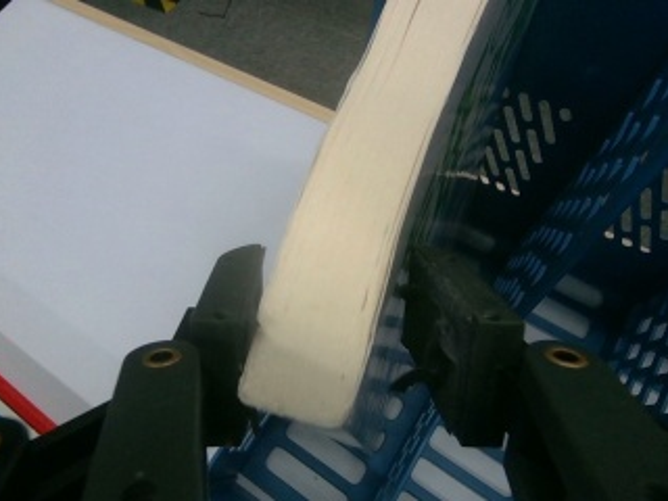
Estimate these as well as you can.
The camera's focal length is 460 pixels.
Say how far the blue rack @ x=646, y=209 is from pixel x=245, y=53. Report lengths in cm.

That's roughly 124.4 centimetres.

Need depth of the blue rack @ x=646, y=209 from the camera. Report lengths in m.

About 0.265 metres.

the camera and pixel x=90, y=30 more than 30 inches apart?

no

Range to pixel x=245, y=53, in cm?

About 129.5 centimetres from the camera.

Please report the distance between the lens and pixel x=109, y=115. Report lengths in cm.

Estimated at 41.6 centimetres.

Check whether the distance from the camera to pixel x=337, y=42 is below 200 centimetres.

yes

